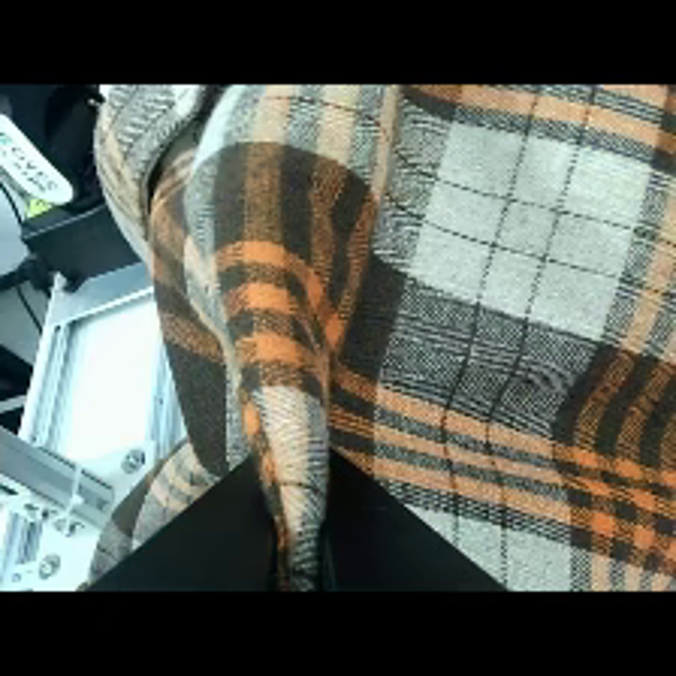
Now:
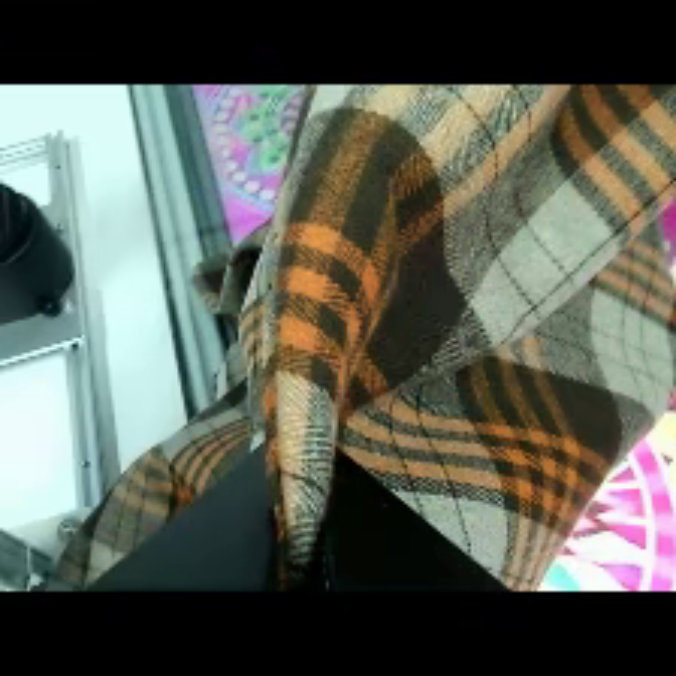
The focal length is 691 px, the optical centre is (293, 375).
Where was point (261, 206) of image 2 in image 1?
hidden
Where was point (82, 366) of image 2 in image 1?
hidden
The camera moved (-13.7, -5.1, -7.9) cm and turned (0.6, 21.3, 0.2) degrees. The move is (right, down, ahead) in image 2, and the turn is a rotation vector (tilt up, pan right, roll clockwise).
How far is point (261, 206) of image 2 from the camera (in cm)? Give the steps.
Match in image 1: hidden, so can't triangulate
Depth by eye ≈ 72.5 cm
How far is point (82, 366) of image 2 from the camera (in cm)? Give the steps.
Match in image 1: hidden, so can't triangulate
Depth by eye ≈ 64.4 cm
